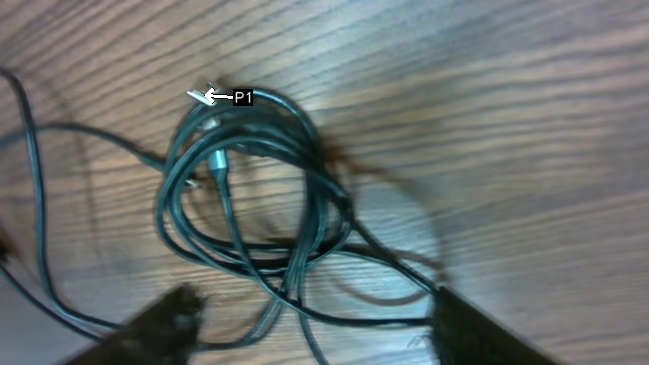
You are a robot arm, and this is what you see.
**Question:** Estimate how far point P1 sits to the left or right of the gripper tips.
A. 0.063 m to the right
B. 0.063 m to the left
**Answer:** B

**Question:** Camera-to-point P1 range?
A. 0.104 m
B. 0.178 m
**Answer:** B

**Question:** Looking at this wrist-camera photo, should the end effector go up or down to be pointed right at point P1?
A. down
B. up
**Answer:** B

